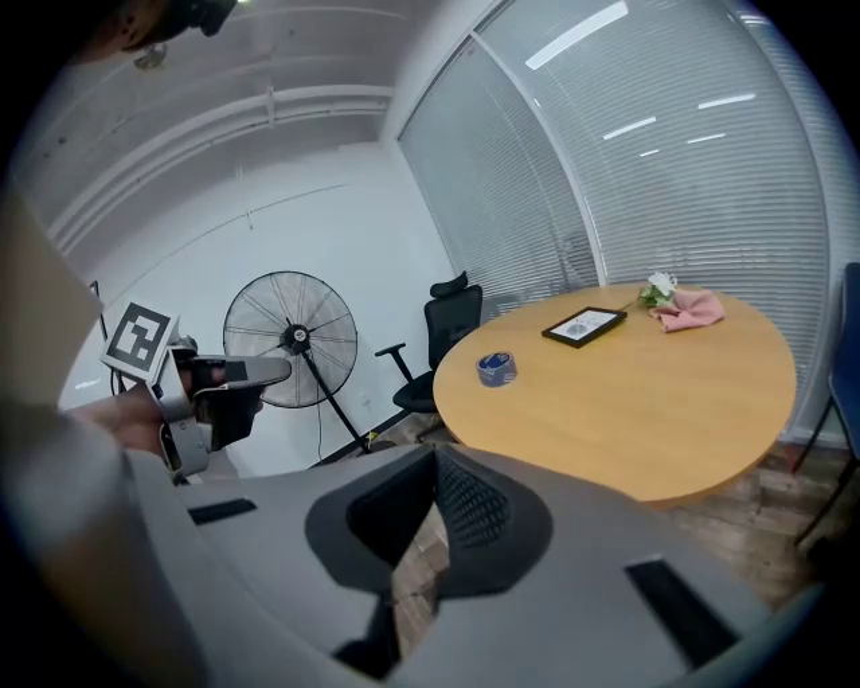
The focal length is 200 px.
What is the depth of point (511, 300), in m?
1.322
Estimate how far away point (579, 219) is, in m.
0.737
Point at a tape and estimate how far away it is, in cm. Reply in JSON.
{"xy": [496, 367], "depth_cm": 45.8}
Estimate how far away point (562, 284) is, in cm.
97.5
